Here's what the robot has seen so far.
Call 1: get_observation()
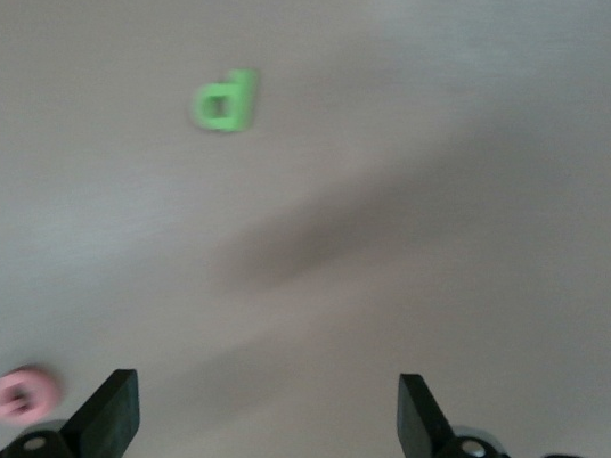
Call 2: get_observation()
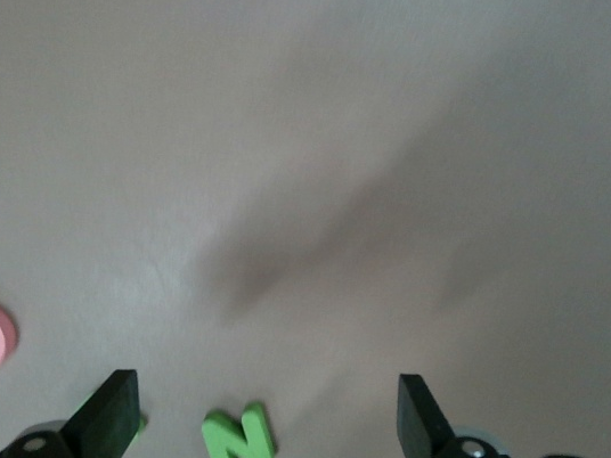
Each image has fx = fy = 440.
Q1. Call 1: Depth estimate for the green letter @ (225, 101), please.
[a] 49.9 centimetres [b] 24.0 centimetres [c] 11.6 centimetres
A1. b

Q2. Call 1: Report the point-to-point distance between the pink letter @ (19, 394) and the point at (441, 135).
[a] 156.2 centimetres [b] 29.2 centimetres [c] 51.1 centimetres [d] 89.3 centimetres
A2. b

